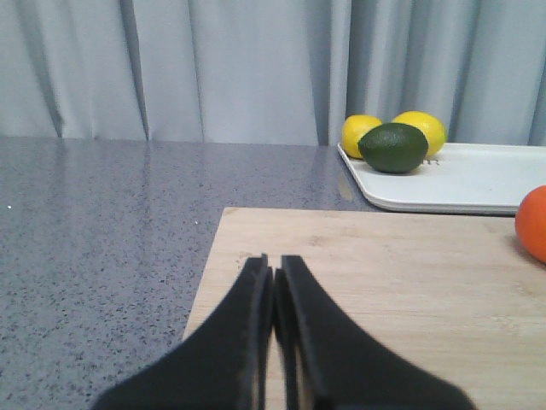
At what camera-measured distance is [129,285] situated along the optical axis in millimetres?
291

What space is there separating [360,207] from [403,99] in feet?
1.190

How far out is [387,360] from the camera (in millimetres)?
68

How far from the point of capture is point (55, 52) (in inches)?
25.11

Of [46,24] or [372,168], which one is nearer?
[372,168]

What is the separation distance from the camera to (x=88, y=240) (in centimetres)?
35.4

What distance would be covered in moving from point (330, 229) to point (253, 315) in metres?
0.271

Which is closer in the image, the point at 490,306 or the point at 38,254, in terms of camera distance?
the point at 490,306

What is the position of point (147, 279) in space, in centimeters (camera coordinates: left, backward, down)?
(9.0, -29.9, 6.7)

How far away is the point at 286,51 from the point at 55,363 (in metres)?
0.539

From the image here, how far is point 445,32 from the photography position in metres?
0.661

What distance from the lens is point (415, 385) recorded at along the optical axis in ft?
0.200

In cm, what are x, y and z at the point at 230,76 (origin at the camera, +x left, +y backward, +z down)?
(6.8, -66.5, -17.4)

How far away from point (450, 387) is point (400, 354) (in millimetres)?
167

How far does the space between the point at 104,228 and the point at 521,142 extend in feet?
2.186

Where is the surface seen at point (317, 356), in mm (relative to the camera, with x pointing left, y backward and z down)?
(-7, -69, 28)

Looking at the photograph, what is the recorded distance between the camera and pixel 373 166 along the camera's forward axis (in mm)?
550

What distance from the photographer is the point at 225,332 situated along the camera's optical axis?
0.078m

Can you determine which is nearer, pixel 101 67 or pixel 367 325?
pixel 367 325

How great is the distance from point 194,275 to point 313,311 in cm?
23.2

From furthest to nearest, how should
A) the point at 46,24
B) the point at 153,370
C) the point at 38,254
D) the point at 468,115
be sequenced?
1. the point at 468,115
2. the point at 46,24
3. the point at 38,254
4. the point at 153,370

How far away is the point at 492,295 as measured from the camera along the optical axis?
0.268 metres

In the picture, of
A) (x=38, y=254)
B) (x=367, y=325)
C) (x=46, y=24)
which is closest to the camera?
(x=367, y=325)
